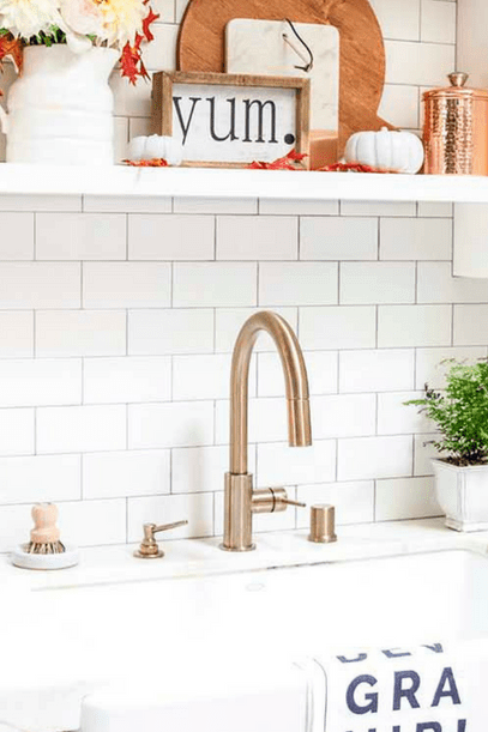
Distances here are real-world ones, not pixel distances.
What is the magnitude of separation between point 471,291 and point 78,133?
36.8 inches

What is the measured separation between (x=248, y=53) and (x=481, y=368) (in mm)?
733

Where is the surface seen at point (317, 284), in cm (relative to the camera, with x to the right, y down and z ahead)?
(14, -15, 258)

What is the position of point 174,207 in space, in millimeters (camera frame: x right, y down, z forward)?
(-125, -285, 2455)

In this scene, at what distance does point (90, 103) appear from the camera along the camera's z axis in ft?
7.08

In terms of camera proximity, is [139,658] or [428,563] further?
[428,563]

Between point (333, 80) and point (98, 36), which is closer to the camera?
point (98, 36)

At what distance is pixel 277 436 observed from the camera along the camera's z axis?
2.57 m

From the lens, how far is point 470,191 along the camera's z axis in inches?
95.4

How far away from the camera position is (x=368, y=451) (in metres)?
2.66

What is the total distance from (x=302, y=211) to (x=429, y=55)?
1.34ft

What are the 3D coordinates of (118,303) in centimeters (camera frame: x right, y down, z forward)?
(-22, -11, 243)

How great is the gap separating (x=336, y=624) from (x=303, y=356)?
480 millimetres

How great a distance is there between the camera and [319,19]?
250cm

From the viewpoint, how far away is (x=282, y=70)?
8.08ft

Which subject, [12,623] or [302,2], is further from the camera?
[302,2]

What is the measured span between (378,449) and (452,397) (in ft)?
0.63

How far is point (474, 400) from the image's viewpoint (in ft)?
8.40

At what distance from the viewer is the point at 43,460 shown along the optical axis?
241 cm

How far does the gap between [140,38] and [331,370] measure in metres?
0.73

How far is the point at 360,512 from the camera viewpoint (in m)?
2.66
